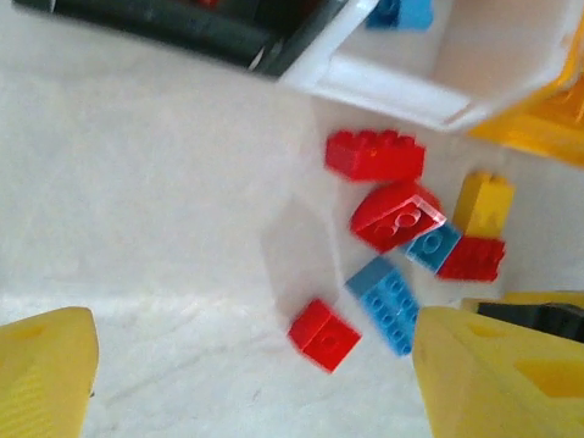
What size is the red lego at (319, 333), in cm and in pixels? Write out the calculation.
True size ≈ 3.8 cm
Edges: (298, 315), (344, 355)
Apparent size = √((344 − 298)² + (355 − 315)²) = 61 px
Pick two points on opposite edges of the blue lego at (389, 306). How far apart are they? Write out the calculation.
True size ≈ 3.1 cm
Edges: (372, 319), (410, 291)
Apparent size = √((410 − 372)² + (319 − 291)²) = 47 px
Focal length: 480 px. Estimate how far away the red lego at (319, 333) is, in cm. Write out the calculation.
Distance = focal length × true size / apparent size = 480 × 3.8 / 61 = 29.9 cm
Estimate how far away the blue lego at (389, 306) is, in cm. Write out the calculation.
Distance = focal length × true size / apparent size = 480 × 3.1 / 47 = 31.7 cm
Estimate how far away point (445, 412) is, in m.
0.08
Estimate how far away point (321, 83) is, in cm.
23.1
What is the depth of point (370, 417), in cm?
35.4
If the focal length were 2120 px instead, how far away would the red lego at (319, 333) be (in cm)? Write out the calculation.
Distance = focal length × true size / apparent size = 2120 × 3.8 / 61 = 132.1 cm
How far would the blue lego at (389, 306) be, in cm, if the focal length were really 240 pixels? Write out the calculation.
Distance = focal length × true size / apparent size = 240 × 3.1 / 47 = 15.8 cm
